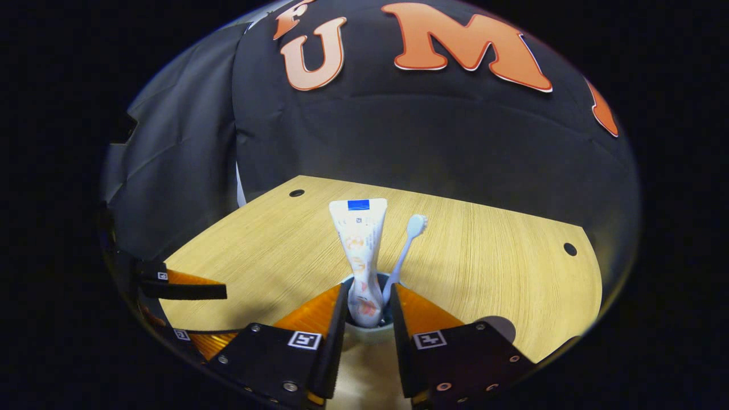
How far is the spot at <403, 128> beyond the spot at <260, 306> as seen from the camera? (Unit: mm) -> Around 196 mm.
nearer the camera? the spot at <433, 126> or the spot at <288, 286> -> The spot at <288, 286>.
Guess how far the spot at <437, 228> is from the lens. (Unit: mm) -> Around 364 mm.
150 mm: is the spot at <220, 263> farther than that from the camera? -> Yes.
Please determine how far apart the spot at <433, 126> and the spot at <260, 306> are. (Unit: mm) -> Around 555 mm.
